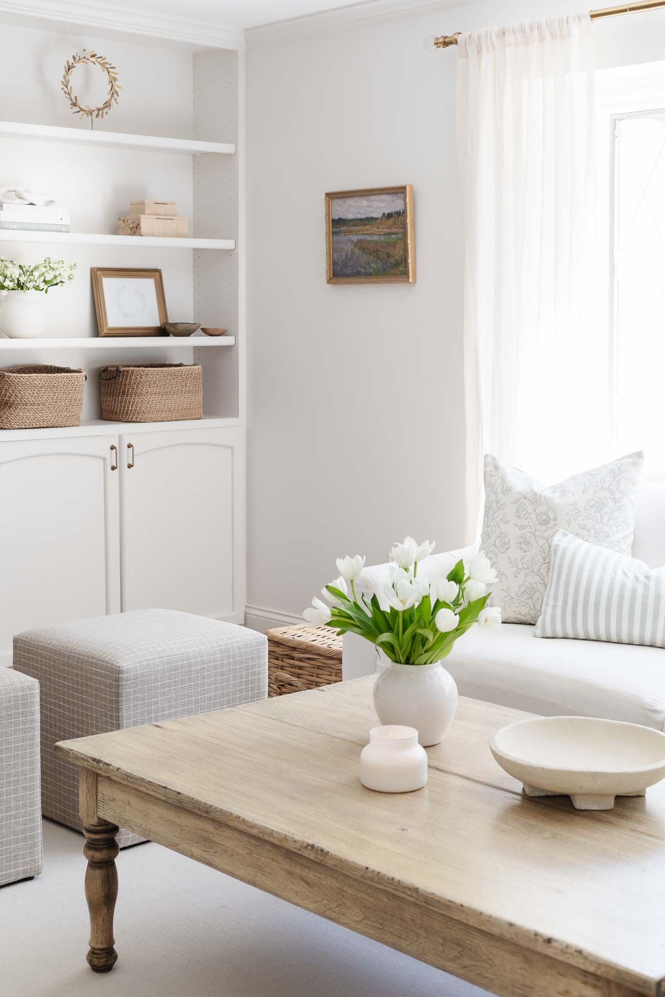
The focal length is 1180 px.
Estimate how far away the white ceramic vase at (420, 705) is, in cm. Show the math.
Edges: (373, 703), (457, 703)
Physical size ≈ 16.5 cm
Apparent size = 457 − 373 = 84 px
Distance from the camera = focal length × physical size ÷ apparent size = 1180 × 16.5 ÷ 84 = 231.8 cm
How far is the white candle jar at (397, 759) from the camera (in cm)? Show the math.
Edges: (359, 760), (427, 760)
Physical size ≈ 12.1 cm
Apparent size = 427 − 359 = 68 px
Distance from the camera = focal length × physical size ÷ apparent size = 1180 × 12.1 ÷ 68 = 210.0 cm
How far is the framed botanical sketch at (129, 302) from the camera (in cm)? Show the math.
Edges: (93, 302), (165, 302)
Physical size ≈ 30.1 cm
Apparent size = 165 − 93 = 72 px
Distance from the camera = focal length × physical size ÷ apparent size = 1180 × 30.1 ÷ 72 = 493.3 cm
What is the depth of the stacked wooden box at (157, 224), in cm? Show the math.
Edges: (117, 224), (188, 227)
Physical size ≈ 29.1 cm
Apparent size = √((188 − 117)² + (227 − 224)²) = 71 px
Distance from the camera = focal length × physical size ÷ apparent size = 1180 × 29.1 ÷ 71 = 483.6 cm
